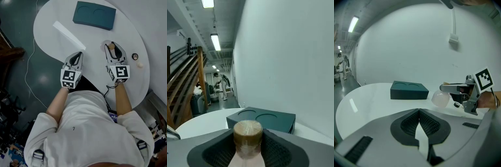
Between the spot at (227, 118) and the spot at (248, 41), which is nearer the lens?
the spot at (227, 118)

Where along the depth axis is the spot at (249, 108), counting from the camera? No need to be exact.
about 39 centimetres

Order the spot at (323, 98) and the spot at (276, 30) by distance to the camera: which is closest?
the spot at (323, 98)

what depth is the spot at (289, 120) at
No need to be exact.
about 24 centimetres

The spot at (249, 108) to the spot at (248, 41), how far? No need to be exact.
about 105 centimetres

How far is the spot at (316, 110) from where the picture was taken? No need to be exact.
about 26 centimetres

